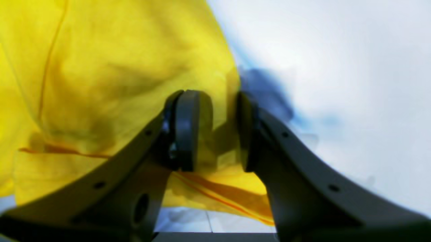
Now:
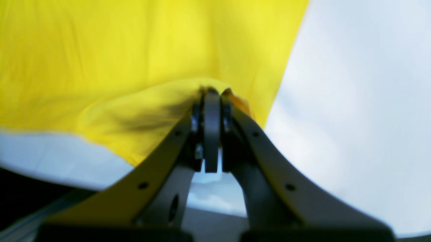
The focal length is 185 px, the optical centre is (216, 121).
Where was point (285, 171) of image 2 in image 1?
on the gripper
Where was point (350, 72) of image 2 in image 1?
out of view
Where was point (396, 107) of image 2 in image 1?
out of view
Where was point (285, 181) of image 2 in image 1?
on the gripper
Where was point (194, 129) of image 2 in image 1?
on the gripper
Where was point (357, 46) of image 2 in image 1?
out of view
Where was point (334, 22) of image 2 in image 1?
out of view
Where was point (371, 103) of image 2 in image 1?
out of view
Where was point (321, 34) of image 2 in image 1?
out of view
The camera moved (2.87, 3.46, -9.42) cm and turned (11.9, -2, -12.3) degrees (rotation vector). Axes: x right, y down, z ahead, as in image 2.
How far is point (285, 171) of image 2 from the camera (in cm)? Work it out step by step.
In image 1: it moves with the camera, so can't triangulate
Estimated depth ≈ 6.5 cm
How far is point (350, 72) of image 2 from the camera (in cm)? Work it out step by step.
In image 1: out of view, so can't triangulate
Estimated depth ≈ 16.6 cm
